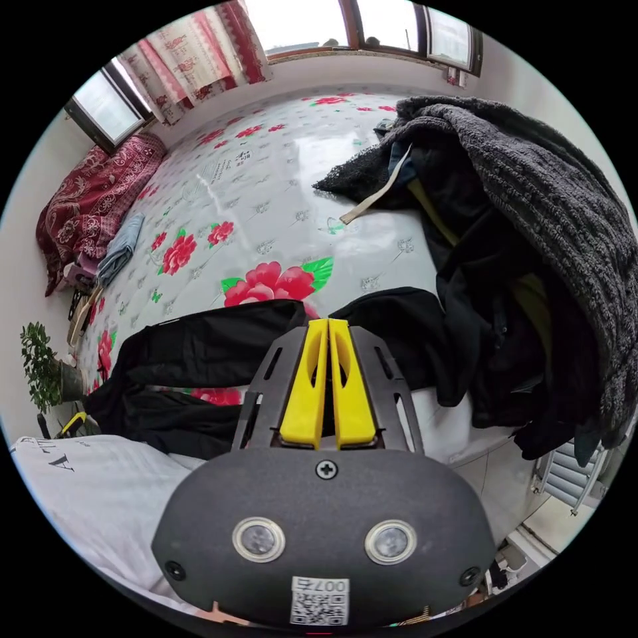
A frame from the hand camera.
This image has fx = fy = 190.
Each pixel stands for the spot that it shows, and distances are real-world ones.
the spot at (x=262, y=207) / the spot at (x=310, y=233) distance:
6.8 in
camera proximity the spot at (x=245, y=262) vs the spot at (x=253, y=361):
The spot at (x=253, y=361)
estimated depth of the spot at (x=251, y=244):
15.2 in
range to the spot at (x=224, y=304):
14.2 in
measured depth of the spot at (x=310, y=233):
14.4 in
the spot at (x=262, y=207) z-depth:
16.2 in
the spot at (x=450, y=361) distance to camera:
9.2 in
